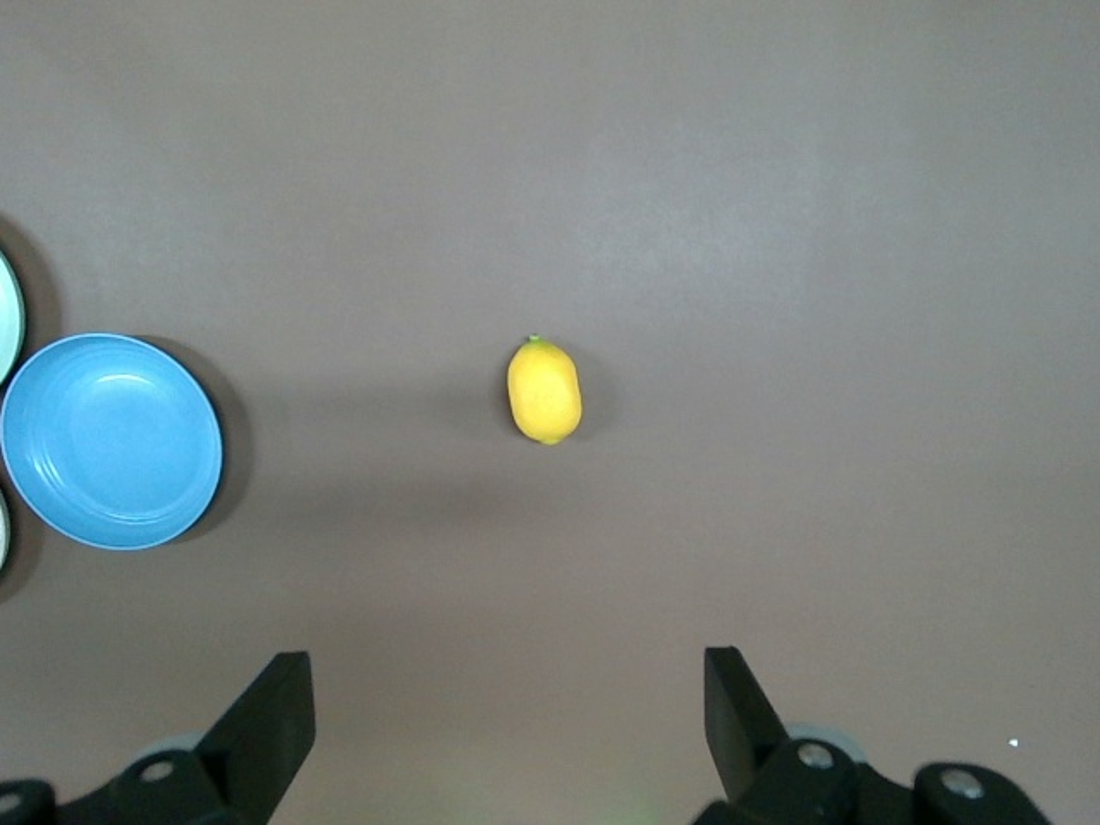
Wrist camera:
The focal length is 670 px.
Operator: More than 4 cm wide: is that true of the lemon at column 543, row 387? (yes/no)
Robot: yes
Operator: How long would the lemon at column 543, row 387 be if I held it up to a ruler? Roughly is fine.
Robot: 9 cm
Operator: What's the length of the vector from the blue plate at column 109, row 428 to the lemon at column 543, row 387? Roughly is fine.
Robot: 40 cm
